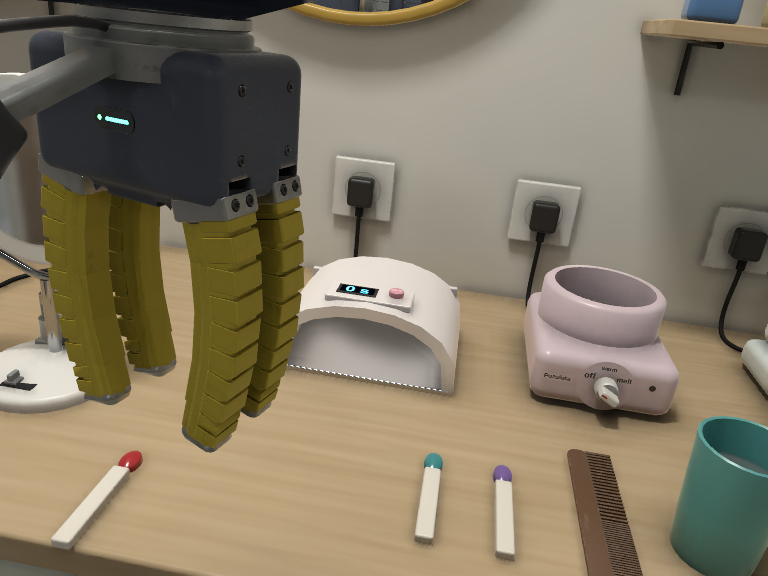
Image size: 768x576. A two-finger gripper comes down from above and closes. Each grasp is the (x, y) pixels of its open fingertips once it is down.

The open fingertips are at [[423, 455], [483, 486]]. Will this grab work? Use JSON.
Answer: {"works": false, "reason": "slips"}

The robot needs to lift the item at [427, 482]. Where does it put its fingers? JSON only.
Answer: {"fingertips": [[407, 493], [451, 501]]}

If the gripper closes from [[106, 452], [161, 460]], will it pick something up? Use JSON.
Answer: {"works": false, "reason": "slips"}

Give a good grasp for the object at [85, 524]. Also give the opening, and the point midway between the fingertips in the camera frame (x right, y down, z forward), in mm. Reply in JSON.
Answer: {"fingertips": [[79, 492], [124, 501]], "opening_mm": 36, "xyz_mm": [-213, 158, 474]}

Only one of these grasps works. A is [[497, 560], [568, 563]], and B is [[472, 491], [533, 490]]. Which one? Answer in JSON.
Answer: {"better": "B", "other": "slips"}

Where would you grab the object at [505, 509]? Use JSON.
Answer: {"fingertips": [[480, 506], [525, 514]]}

